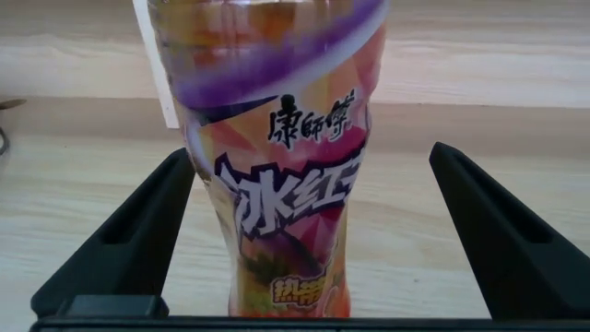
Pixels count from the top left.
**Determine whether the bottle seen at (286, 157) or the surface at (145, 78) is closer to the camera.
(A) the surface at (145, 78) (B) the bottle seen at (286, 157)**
B

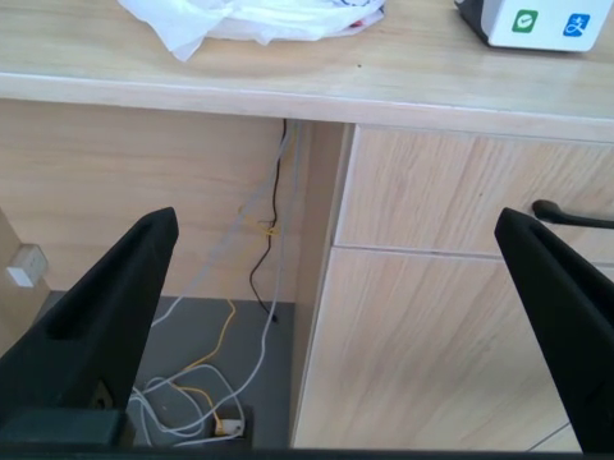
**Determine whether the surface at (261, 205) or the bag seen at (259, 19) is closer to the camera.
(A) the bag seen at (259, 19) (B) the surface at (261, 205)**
A

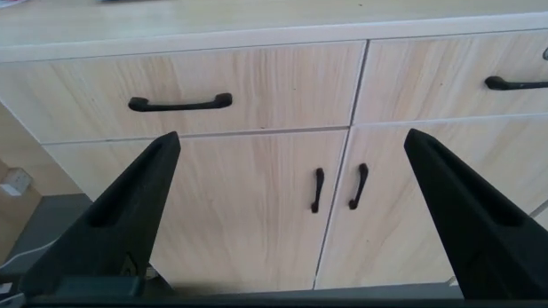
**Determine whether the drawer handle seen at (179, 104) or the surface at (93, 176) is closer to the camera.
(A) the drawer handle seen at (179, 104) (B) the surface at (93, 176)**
A

